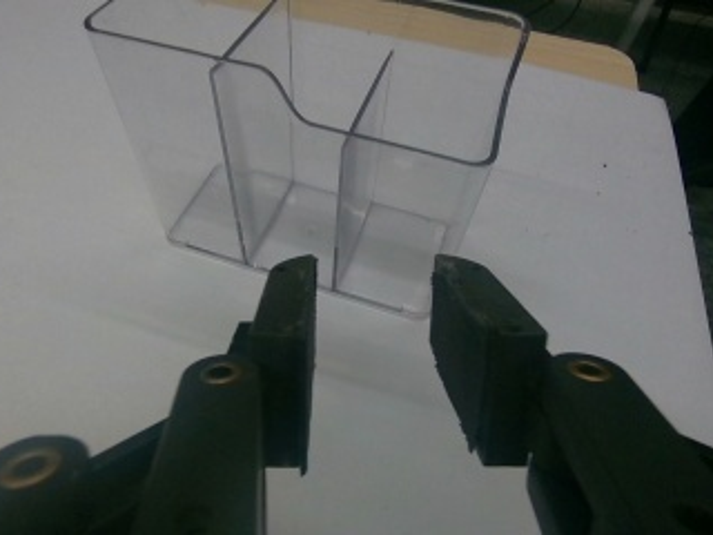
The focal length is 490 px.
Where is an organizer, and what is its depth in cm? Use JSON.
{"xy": [264, 132], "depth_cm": 15.4}
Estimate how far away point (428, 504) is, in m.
0.162
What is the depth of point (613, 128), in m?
0.293
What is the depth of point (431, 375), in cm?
19.1
